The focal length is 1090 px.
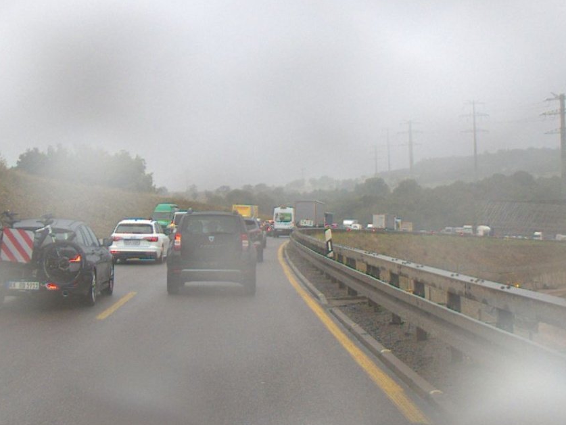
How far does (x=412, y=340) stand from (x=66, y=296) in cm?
640

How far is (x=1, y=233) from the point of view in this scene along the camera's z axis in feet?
54.6

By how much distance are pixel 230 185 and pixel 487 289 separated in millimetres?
12053

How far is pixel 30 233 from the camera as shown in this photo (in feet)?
55.0

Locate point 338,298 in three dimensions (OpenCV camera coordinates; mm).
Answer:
(1035, 1534, 20447)

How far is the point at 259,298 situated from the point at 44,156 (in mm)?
5886

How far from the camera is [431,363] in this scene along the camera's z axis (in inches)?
441

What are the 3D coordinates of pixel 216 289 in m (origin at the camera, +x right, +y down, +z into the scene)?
(-1.31, 1.43, 21.18)

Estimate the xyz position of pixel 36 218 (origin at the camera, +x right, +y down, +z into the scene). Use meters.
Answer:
(-3.79, 0.09, 16.69)

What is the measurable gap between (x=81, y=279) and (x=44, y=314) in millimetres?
855

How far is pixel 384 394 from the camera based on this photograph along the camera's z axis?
32.4ft

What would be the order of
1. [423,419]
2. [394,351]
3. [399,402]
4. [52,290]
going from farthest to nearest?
[52,290] → [394,351] → [399,402] → [423,419]

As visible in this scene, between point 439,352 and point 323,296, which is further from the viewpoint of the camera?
point 323,296

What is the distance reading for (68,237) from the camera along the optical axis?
665 inches

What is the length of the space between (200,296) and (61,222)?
4.96 m

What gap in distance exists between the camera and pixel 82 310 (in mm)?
16945

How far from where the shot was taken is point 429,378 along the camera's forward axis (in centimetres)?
1030

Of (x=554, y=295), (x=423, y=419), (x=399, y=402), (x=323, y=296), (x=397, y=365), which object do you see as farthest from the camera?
(x=323, y=296)

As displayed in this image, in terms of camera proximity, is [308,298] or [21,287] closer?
[21,287]

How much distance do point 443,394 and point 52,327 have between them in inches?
369

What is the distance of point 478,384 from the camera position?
955 centimetres

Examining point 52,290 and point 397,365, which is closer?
point 397,365

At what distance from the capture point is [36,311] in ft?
55.4
